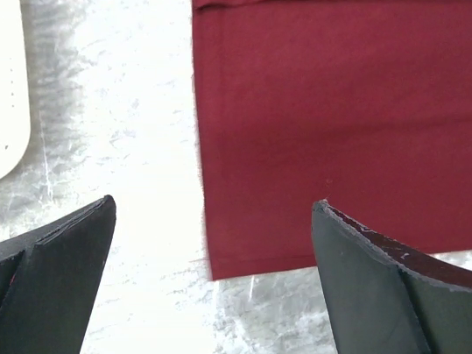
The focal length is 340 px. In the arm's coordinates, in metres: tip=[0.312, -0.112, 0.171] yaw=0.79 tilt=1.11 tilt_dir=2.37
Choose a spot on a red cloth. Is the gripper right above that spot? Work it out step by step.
Red cloth: at (352, 73)
Where the gripper would land: (224, 227)
Error right in the picture ≈ 0.119 m
Error up in the picture ≈ 0.143 m
Picture right, in the arm's axes = (cos(yaw), sin(yaw)) = (cos(0.79), sin(0.79)) = (0.704, 0.710)
Picture up, in the arm's axes = (-sin(yaw), cos(yaw)) = (-0.710, 0.704)
Move = error right × picture right + error up × picture up = 0.119 × (0.704, 0.710) + 0.143 × (-0.710, 0.704) = (-0.018, 0.185) m
Goal = tip + move = (0.312, -0.112) + (-0.018, 0.185) = (0.294, 0.073) m
Length of the move = √((-0.018)² + 0.185²) = 0.186 m
Lined up (within 0.02 m)? 0.186 ≥ 0.02, so no
